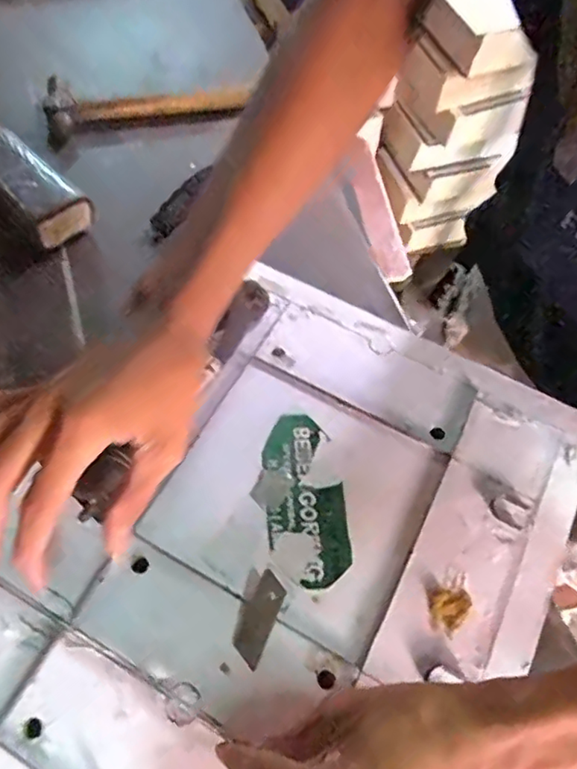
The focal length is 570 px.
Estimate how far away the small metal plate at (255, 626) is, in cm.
34.7
